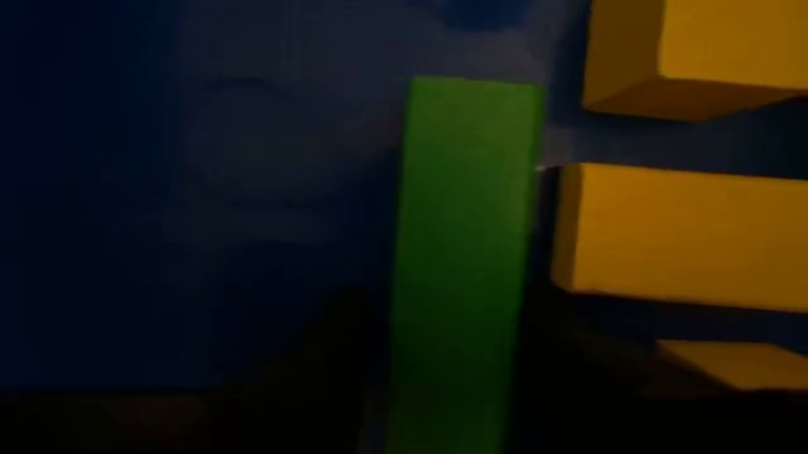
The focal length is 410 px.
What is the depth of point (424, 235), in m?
0.085
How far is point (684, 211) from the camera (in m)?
0.080
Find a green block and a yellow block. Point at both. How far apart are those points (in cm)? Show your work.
Green block: pixel (472, 136), depth ≈ 8.2 cm
Yellow block: pixel (688, 237), depth ≈ 8.1 cm
Offset in the image plane ≈ 4.8 cm
Depth offset = 8.2 - 8.1 = 0.1 cm
Straight-line distance = √(offset in the image plane² + depth offset²) = √(4.8² + 0.1²) = 4.8 cm
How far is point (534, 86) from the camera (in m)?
0.080
